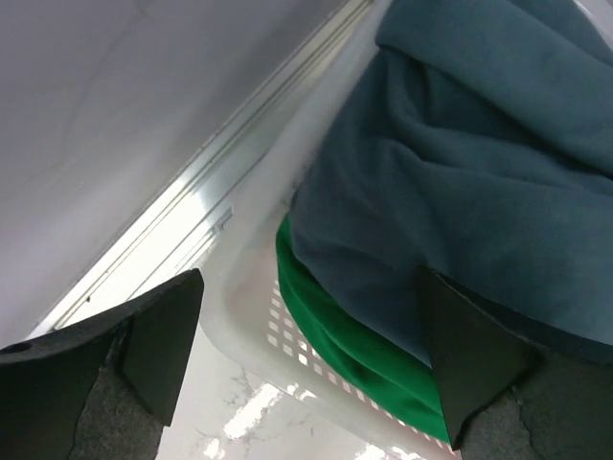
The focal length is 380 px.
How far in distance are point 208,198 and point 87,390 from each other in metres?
0.22

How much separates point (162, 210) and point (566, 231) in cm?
24.6

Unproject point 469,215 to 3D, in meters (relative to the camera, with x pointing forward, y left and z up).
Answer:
(0.139, -0.059, 0.006)

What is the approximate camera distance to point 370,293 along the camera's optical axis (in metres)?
0.15

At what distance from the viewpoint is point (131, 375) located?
0.09 meters

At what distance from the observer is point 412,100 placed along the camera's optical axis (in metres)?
0.16

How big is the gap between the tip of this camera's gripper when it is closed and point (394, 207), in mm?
45

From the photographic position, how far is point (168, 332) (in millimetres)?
114

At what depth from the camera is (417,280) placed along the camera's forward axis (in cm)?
14.8

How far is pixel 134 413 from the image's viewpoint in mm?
93

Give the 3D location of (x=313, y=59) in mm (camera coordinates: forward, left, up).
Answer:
(289, -1, 132)

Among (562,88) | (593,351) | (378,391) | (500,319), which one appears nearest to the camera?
(593,351)

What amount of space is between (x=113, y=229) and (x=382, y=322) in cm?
20.7

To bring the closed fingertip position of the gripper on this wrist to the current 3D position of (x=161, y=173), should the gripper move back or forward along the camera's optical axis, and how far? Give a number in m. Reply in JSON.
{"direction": "forward", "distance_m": 0.107}

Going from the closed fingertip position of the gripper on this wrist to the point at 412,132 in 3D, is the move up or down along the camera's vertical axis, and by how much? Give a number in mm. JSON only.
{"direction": "up", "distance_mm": 60}

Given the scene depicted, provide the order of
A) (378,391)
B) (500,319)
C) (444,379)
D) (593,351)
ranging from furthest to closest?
(378,391) > (444,379) > (500,319) > (593,351)

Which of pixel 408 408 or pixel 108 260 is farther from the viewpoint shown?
pixel 108 260

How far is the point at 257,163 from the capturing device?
28.5 cm

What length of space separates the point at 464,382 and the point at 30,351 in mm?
105

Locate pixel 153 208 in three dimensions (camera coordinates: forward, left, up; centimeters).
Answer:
(27.1, 11.5, 1.7)

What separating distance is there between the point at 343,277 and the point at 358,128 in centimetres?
6.5

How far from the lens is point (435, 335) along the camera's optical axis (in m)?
0.13

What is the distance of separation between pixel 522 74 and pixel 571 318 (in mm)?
95

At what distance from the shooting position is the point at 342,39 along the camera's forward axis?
0.29 meters

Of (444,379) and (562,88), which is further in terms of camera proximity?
(562,88)

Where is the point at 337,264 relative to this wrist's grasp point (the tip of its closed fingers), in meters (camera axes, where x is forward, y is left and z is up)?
(0.008, -0.012, 0.005)

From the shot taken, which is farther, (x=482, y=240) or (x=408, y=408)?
(x=408, y=408)
